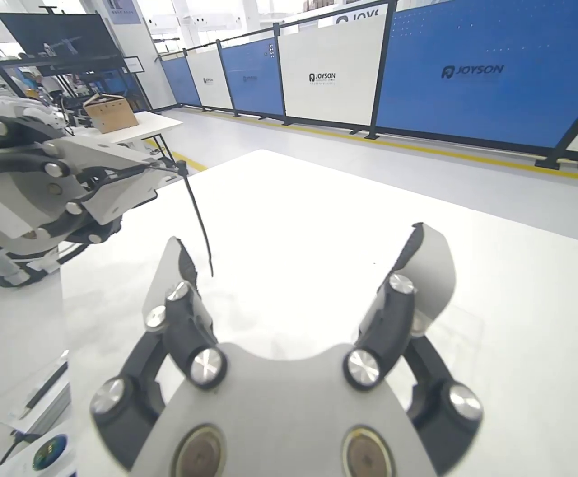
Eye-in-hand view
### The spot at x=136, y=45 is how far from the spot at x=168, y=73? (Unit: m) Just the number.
0.65

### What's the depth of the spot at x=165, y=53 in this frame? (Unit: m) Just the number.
4.14

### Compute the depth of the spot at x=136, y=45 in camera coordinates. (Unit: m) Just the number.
4.08

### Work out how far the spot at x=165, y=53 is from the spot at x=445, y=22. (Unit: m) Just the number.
5.01

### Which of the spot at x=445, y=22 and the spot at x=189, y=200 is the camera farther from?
spot at x=445, y=22

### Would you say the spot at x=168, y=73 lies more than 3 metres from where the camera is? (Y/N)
Y

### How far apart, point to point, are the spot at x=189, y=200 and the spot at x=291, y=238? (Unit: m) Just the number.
0.29

